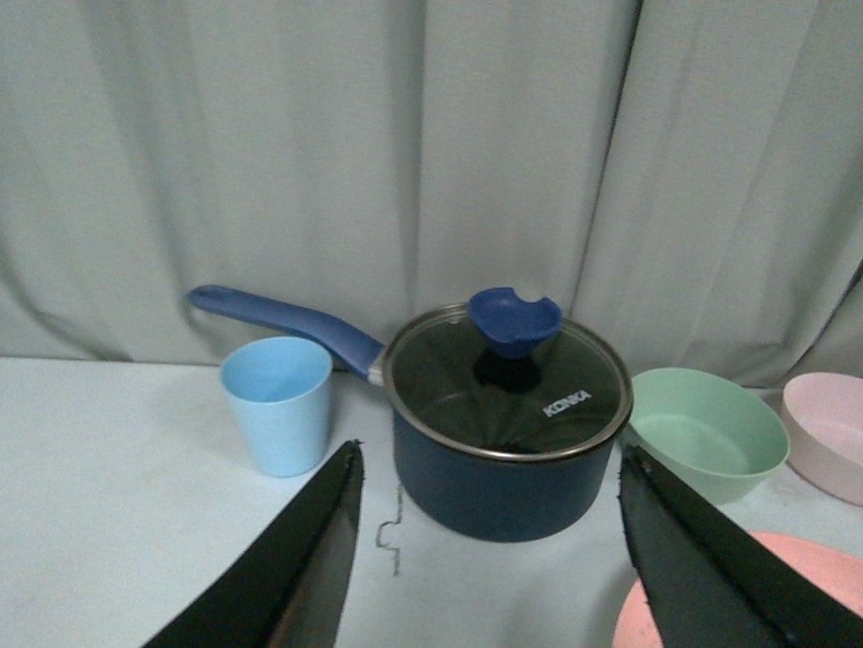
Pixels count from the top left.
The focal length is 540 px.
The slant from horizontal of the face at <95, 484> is 0 deg.
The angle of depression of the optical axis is 33 deg.
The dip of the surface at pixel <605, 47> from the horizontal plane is 88 deg.
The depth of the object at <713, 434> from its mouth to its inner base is 4.4 centimetres.
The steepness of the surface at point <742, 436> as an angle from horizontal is 67 deg.
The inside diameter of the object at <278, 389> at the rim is 7.0 centimetres.
